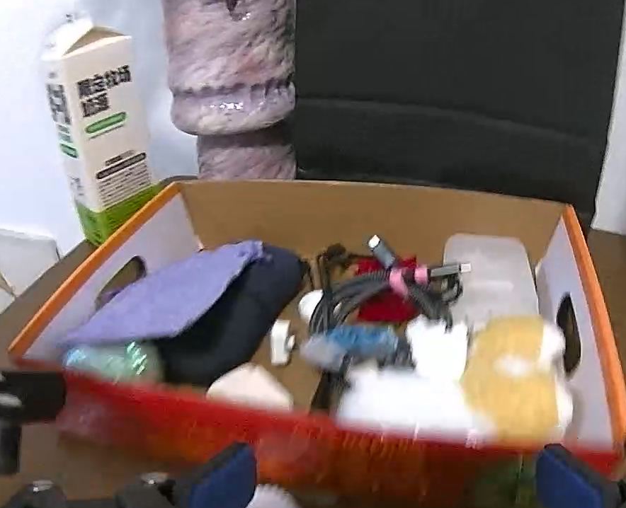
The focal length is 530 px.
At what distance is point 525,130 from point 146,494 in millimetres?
366

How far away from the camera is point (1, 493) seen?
0.881 feet

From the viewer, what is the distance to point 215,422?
23.6 cm

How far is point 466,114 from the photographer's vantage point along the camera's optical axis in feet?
1.267

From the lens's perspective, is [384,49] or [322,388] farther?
[384,49]

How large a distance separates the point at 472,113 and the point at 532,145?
0.171 feet

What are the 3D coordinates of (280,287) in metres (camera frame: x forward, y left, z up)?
(0.382, 0.023, -0.024)

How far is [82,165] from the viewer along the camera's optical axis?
1.472ft

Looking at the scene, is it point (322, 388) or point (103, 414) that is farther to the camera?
point (322, 388)

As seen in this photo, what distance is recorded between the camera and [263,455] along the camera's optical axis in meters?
0.244

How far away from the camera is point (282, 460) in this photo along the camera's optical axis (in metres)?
0.242

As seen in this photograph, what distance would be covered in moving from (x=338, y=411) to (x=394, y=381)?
0.034 m

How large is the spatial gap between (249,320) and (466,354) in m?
0.147

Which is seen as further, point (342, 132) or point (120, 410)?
point (342, 132)

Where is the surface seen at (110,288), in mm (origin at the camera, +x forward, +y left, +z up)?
(365, 149, -21)

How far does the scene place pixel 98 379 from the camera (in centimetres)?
24.6

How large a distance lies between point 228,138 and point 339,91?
0.409 feet

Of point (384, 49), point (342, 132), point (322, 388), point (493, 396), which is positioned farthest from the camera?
point (342, 132)

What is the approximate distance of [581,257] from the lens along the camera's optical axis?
0.302 m

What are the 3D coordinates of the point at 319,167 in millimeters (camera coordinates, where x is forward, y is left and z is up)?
(459, -4, 76)

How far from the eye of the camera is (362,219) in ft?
1.383

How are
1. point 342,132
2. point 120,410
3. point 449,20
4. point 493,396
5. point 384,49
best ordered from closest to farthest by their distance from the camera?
point 493,396, point 120,410, point 449,20, point 384,49, point 342,132

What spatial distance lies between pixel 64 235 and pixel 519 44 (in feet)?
2.670
